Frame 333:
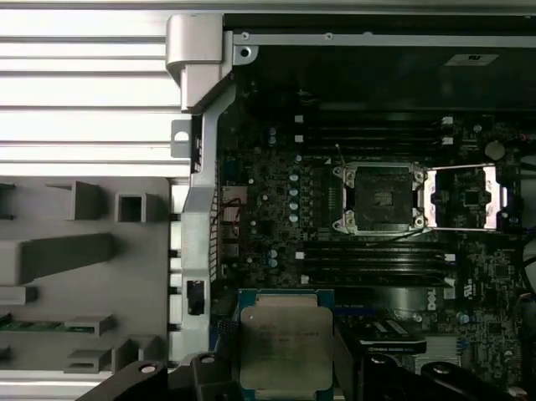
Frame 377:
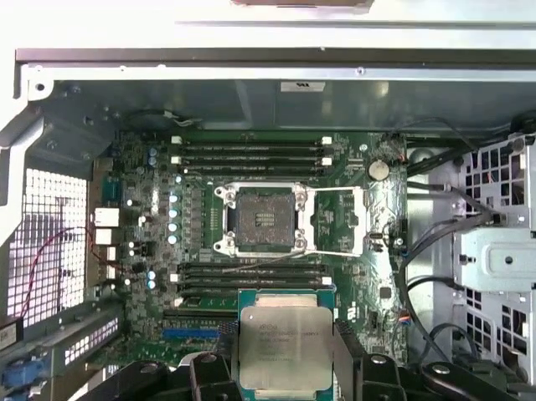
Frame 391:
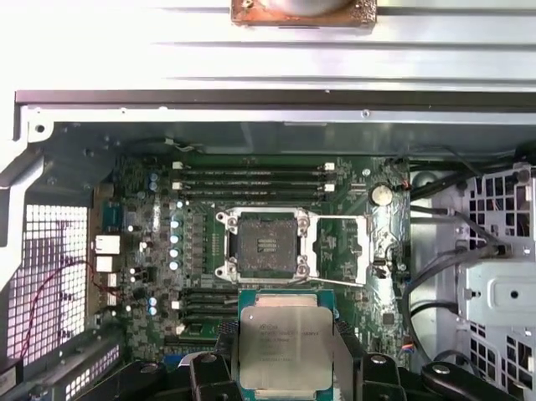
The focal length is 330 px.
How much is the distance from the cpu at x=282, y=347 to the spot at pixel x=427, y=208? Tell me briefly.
Estimated: 26.3 centimeters.
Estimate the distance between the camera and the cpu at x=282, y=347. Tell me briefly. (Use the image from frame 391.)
Depth: 15.2 centimeters.
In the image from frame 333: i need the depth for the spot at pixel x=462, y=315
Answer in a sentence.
The camera is 33.3 centimeters from the spot at pixel x=462, y=315.
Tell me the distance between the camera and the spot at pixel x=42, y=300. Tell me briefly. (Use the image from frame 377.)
Roughly 24.5 centimeters.
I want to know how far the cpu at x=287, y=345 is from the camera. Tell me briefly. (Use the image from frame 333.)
Estimated at 15.1 centimeters.
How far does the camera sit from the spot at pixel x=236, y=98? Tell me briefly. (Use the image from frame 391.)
Roughly 18.7 centimeters.
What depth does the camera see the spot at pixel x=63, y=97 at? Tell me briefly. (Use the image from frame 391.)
Around 19.0 centimeters.
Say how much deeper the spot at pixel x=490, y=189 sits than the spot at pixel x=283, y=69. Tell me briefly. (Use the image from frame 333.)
Around 5.1 centimeters, I think.
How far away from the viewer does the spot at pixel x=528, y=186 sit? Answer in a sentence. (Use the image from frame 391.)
That's 25.9 centimeters.
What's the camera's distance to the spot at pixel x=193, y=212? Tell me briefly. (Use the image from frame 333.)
Looks like 19.1 centimeters.
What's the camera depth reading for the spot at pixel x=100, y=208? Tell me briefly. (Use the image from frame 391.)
32.1 centimeters from the camera.
